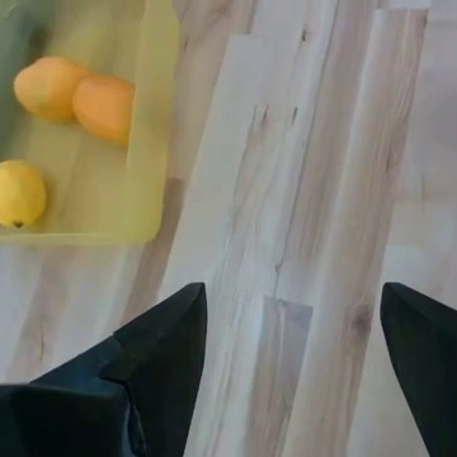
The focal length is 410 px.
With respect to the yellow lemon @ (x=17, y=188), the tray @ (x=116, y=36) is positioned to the right in the frame.
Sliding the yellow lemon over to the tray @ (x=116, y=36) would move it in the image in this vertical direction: up.
